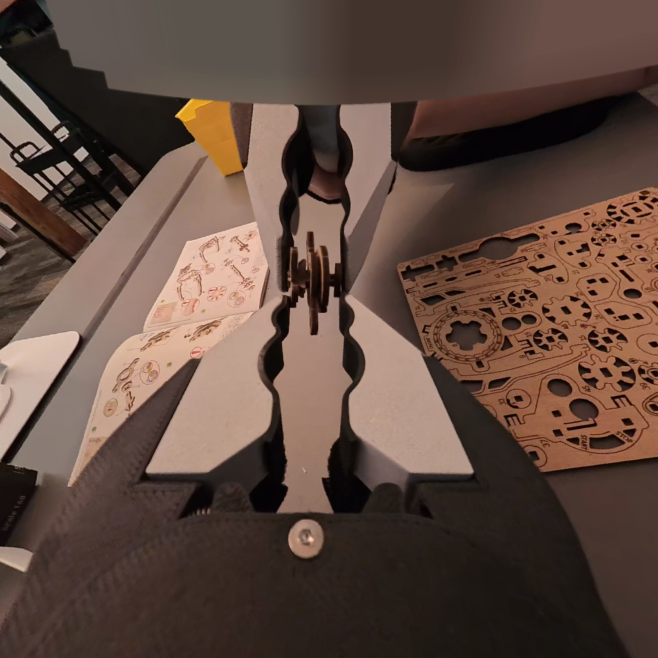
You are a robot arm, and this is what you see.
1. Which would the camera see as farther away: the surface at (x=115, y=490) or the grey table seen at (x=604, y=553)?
the grey table seen at (x=604, y=553)
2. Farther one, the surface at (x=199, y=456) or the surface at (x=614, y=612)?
the surface at (x=614, y=612)
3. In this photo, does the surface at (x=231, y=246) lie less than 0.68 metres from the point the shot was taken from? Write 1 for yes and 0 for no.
1
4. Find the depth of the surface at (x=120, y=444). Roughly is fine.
0.07 metres
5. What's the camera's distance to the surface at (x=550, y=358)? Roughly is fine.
0.18 metres
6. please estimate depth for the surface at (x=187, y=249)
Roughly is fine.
0.40 metres
